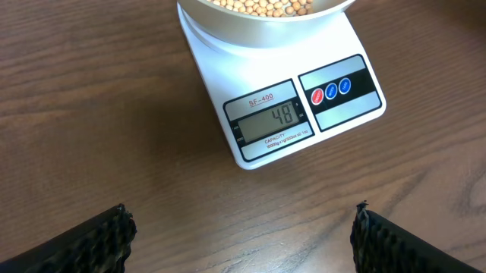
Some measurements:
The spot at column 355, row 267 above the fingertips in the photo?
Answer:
No.
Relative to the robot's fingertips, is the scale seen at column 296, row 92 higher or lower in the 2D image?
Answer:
In the 2D image, the scale seen at column 296, row 92 appears higher than the robot's fingertips.
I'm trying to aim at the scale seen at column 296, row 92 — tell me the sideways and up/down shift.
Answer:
I'd say 4.6 cm to the right and 1.1 cm up.
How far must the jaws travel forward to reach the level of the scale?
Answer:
Roughly 14.5 cm.
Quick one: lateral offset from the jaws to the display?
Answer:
That's 2.9 cm to the right.
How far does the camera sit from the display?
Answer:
I'd say 21.7 cm.
